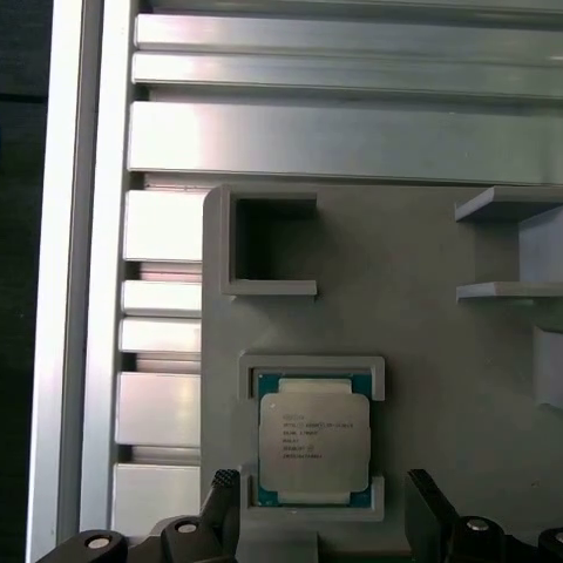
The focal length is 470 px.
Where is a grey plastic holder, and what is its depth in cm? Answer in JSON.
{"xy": [538, 222], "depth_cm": 18.0}
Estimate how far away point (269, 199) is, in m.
0.161
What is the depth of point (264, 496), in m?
0.182
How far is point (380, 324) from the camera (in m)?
0.196
